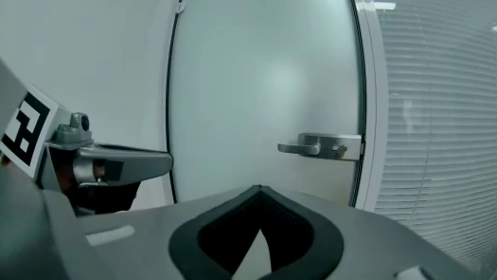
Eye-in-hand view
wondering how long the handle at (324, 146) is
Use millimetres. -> It comes to about 223 millimetres.
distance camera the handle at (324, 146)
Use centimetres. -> Around 34.5 centimetres.
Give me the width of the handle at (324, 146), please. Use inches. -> Just about 2.4 inches.
